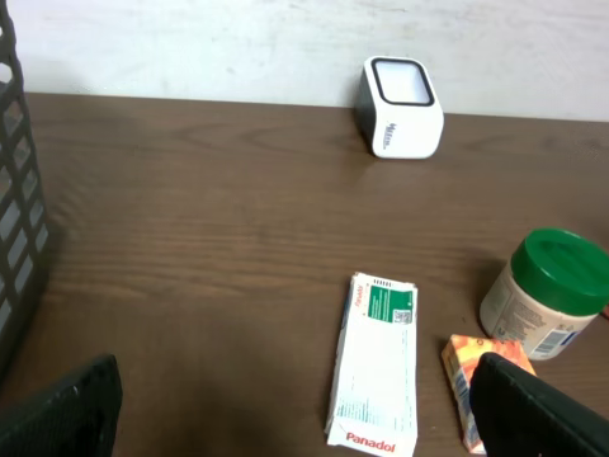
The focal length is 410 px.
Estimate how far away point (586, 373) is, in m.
0.32
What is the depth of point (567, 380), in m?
0.31
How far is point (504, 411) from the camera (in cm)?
8.0
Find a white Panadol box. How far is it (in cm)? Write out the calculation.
Location: (373, 405)
Edges: (337, 359), (413, 370)
Size in pixels = sqrt((413 - 337)**2 + (370 - 359)**2) = 77 px
Actual size ~ 5.2 cm
Depth = focal length * actual size / size in pixels = 410 * 5.2 / 77 = 27.7 cm
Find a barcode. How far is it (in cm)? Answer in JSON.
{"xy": [556, 335], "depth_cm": 28.8}
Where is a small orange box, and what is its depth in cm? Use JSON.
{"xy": [466, 348], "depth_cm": 28.7}
